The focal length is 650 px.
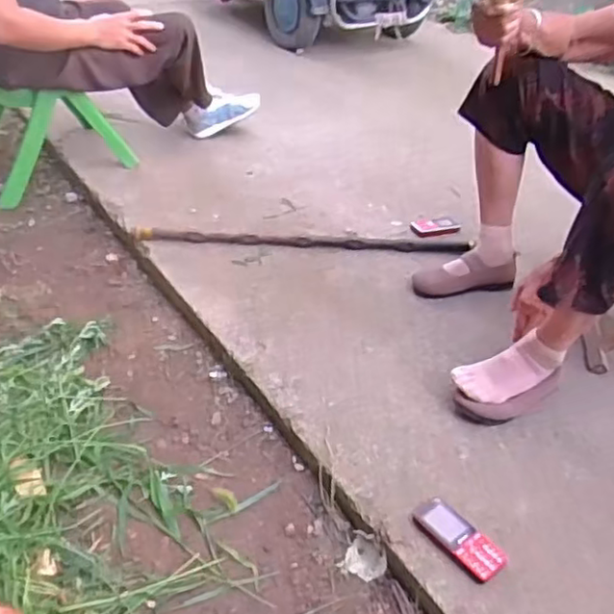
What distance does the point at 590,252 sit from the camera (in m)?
0.895

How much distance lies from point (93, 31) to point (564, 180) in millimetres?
1100

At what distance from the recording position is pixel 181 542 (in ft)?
3.023

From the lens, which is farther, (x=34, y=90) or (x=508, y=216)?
(x=34, y=90)

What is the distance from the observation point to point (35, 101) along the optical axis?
5.235 ft

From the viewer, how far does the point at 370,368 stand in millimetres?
1167

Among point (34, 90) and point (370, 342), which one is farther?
point (34, 90)

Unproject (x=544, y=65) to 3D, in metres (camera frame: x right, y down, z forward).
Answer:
(0.444, -0.451, 1.222)

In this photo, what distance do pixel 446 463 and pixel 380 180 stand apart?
42.02 inches

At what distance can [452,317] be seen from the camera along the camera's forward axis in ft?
4.422

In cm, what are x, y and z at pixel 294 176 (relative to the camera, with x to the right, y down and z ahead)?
(-3.7, -37.0, 185.5)

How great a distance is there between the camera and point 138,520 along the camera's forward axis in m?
0.935

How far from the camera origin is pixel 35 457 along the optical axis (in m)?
0.988

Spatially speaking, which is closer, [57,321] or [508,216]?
[57,321]

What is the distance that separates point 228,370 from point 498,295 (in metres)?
0.628

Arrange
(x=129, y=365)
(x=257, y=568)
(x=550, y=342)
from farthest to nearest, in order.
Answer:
(x=129, y=365) > (x=550, y=342) > (x=257, y=568)

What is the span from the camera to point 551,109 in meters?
1.227

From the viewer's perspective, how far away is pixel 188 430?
3.566 feet

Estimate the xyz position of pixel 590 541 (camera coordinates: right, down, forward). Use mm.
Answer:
(392, 324, 903)

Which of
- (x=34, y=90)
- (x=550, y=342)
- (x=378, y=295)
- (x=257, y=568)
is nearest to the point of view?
(x=257, y=568)

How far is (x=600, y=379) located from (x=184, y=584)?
2.771ft

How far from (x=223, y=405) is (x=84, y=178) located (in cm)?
88.3

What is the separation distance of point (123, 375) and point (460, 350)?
635mm
